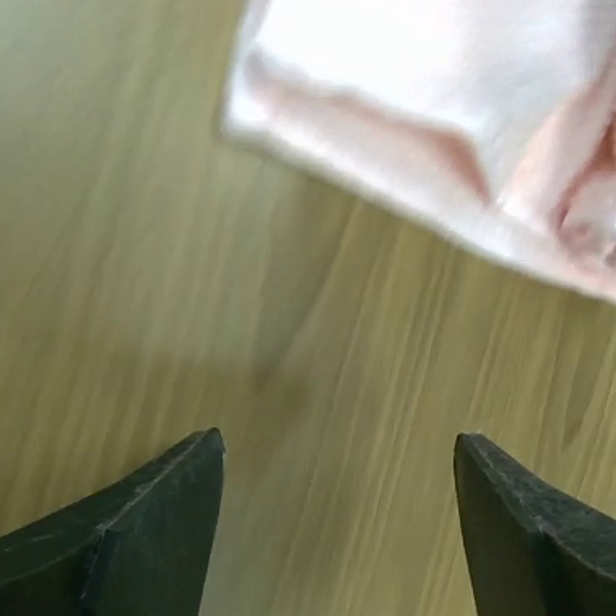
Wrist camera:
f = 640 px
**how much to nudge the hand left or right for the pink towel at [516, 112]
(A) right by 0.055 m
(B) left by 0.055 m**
A

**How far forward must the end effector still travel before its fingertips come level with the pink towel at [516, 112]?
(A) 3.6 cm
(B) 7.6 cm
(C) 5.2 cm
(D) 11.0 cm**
D

